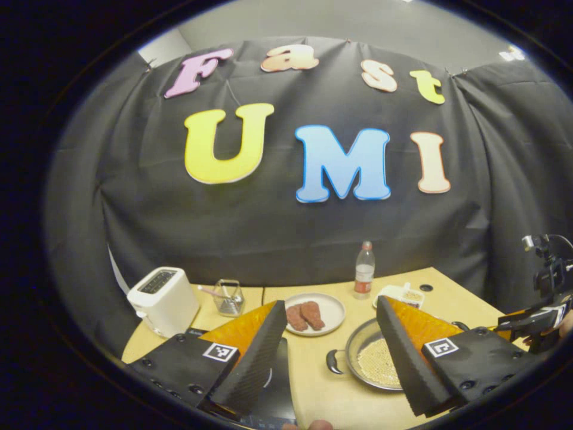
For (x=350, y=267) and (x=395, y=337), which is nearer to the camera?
(x=395, y=337)

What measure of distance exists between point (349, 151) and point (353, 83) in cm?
40.3

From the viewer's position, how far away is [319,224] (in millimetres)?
684

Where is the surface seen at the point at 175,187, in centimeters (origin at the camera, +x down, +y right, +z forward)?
(-12.1, -45.1, 66.7)

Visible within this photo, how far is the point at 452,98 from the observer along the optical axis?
1.914 feet

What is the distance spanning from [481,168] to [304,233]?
1.065 m

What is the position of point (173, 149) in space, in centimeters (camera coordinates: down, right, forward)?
(-29.9, -48.3, 64.9)

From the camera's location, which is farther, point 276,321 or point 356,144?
point 356,144

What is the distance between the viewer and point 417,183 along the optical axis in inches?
25.09

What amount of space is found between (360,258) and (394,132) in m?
0.594

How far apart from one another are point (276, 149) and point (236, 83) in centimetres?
43.9

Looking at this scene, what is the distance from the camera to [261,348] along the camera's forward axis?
80mm

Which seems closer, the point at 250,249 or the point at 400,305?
the point at 400,305

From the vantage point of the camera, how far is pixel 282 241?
0.701m

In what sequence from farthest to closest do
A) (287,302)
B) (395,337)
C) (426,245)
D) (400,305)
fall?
1. (426,245)
2. (287,302)
3. (400,305)
4. (395,337)

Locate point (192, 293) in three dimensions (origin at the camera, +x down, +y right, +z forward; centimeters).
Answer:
(30.6, -34.9, 56.7)

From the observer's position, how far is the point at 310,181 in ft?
2.182

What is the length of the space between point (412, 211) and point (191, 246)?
0.927 meters

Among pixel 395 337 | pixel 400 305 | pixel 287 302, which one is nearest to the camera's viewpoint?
pixel 395 337

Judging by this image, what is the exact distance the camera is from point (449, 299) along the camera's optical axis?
0.428 meters

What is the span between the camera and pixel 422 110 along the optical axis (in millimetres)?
614

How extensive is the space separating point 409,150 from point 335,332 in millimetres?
821

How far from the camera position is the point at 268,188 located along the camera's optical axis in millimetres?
668
